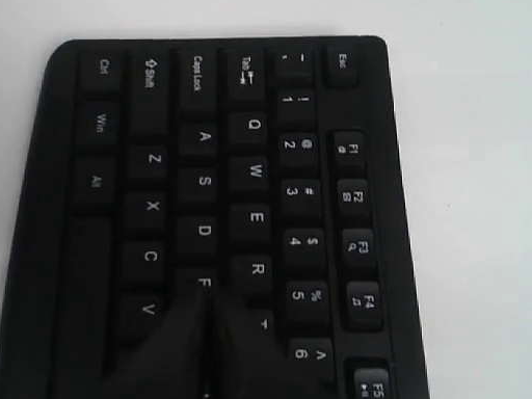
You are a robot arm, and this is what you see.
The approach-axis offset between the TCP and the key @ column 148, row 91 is 4 in.
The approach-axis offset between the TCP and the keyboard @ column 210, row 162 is 3 in.
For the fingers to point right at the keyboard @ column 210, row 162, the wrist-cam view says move up.
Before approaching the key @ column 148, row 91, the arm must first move 1 in to the left and 2 in up.
